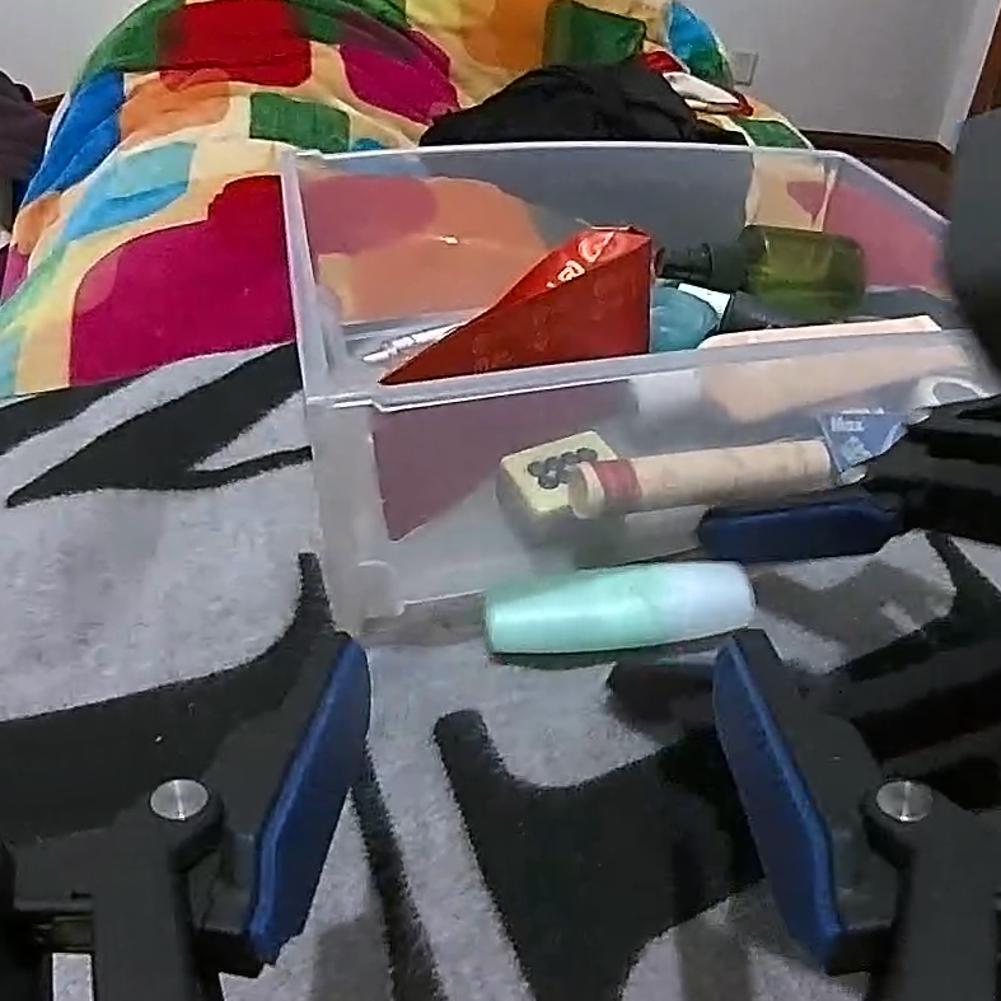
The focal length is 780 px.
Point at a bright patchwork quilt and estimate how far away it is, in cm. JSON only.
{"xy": [342, 51], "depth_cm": 71.1}
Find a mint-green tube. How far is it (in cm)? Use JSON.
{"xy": [618, 607], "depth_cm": 19.6}
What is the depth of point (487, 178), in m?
0.286
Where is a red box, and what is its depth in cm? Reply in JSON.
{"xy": [559, 312], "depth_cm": 23.5}
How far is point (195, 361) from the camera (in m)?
0.284
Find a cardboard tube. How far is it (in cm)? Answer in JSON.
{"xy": [711, 471], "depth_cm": 19.9}
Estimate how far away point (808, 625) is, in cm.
21.2
